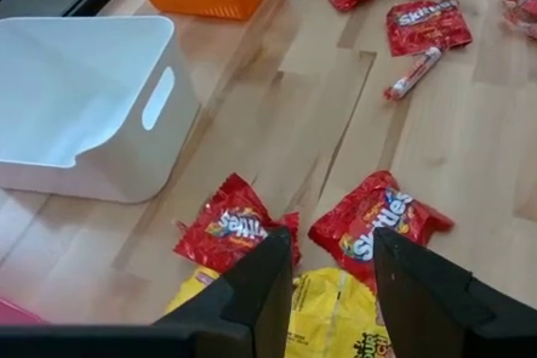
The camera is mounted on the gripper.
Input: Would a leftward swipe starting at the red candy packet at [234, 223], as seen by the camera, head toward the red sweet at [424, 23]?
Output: no
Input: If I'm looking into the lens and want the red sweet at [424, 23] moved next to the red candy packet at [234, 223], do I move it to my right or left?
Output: right
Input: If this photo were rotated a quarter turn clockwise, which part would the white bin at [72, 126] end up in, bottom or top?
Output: top
